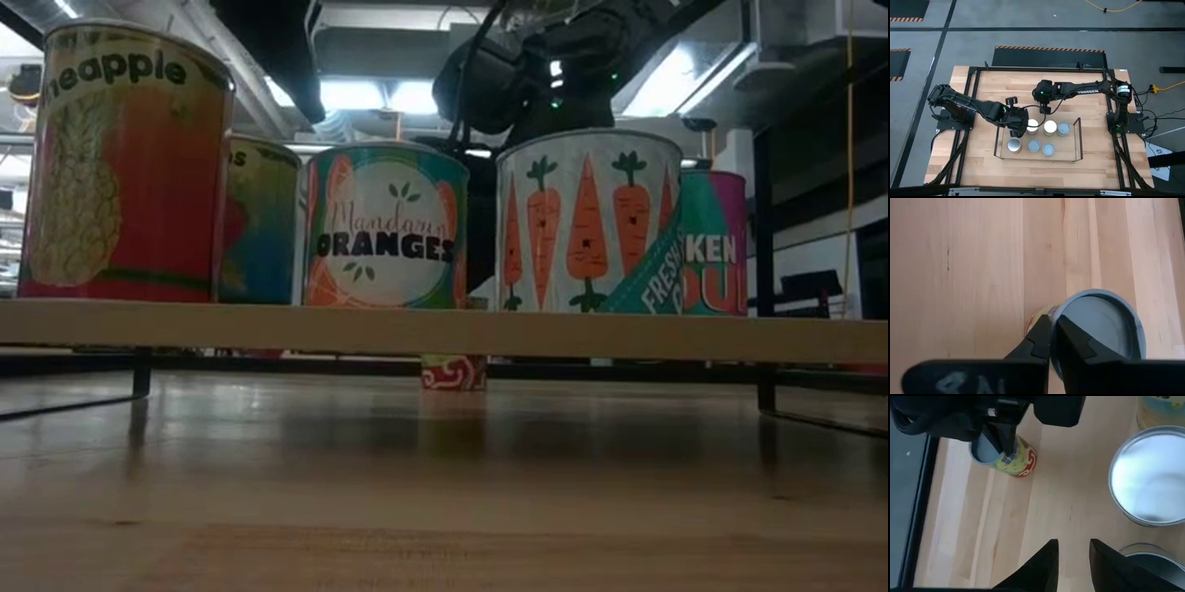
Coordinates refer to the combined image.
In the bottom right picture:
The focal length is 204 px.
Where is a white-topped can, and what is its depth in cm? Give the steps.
Position in the image: (1163, 475)
Endpoints: (1159, 426), (1171, 524)
Size in pixels = sqrt((1171 - 1159)^2 + (524 - 426)^2) = 99 px
Real size: about 6.8 cm
Depth = focal length * real size / size in pixels = 204 * 6.8 / 99 = 14.0 cm
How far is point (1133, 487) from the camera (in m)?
0.144
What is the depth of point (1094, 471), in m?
0.300
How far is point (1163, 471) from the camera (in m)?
0.138
